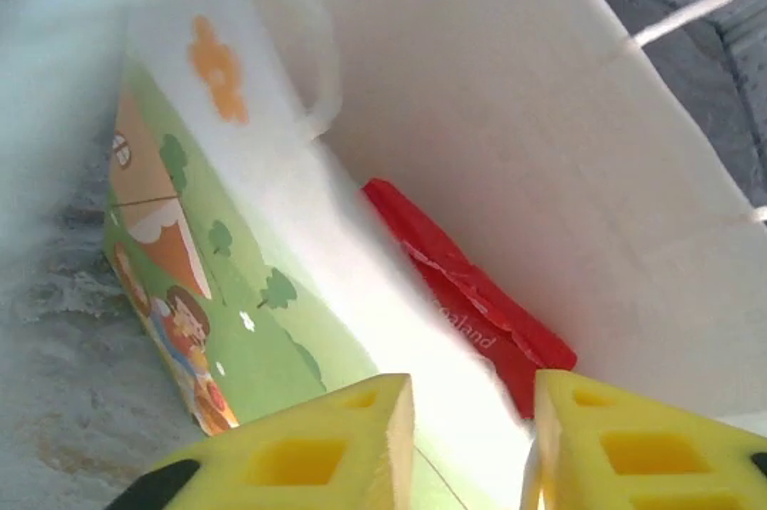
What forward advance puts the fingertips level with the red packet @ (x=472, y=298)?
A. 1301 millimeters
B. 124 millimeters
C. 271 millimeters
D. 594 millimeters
B. 124 millimeters
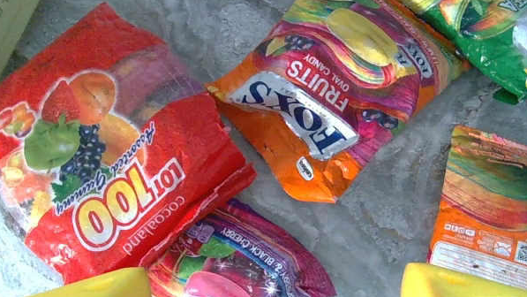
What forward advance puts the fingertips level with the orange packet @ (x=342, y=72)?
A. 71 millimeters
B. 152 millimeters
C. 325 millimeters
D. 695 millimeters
B. 152 millimeters
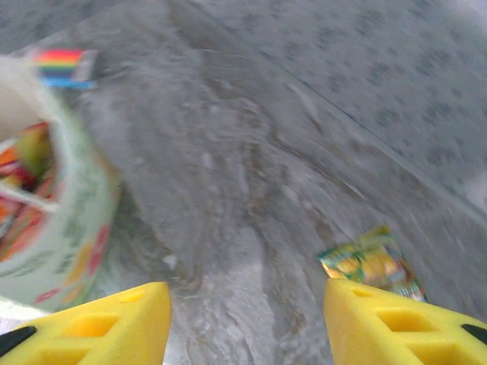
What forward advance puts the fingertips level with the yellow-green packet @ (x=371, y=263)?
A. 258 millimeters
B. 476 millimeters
A. 258 millimeters
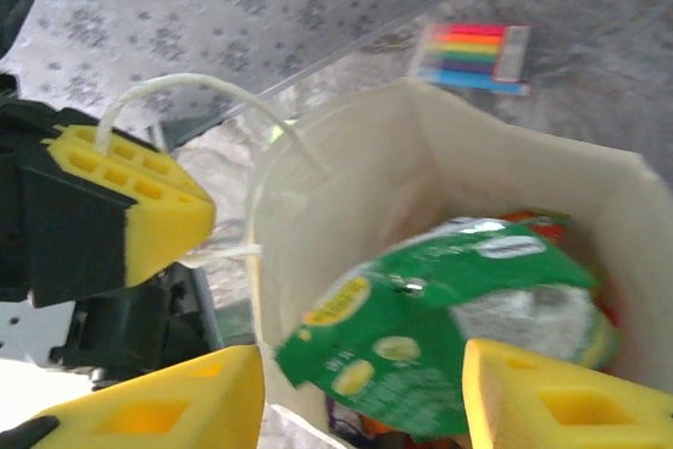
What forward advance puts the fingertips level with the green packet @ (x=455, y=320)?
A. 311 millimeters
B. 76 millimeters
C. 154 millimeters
B. 76 millimeters
